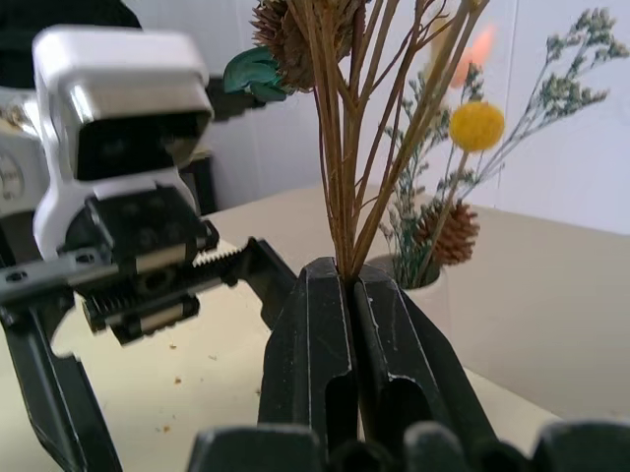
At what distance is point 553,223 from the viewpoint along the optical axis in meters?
0.638

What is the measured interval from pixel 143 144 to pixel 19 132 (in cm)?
8.0

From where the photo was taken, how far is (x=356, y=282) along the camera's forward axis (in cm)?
8.1

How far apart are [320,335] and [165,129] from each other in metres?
0.090

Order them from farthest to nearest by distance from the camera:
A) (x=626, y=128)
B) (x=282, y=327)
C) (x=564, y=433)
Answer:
(x=626, y=128) → (x=282, y=327) → (x=564, y=433)

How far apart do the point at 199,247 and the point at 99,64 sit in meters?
0.069

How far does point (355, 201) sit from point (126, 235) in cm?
8.9

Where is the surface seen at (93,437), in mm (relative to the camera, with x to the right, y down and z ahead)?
(-60, 56, 106)

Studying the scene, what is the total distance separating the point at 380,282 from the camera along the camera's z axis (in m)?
0.079

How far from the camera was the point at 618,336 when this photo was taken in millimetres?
386

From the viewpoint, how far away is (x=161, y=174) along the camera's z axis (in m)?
0.148

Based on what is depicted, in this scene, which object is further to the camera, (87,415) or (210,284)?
(210,284)

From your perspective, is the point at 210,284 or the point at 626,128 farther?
the point at 626,128

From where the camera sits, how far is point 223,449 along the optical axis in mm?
45

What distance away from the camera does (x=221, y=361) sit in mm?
390

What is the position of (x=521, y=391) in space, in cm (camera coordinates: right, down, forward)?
(17.9, 13.3, 32.6)

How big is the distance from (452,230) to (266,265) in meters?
0.156

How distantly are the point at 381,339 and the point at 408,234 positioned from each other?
0.202 metres

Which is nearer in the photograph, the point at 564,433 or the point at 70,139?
the point at 564,433

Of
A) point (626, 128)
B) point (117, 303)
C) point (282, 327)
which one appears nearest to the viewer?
point (282, 327)

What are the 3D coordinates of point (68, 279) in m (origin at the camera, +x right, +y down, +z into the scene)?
(-0.081, 0.015, 0.128)

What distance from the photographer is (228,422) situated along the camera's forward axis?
1.046 feet

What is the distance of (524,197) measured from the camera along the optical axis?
0.632m
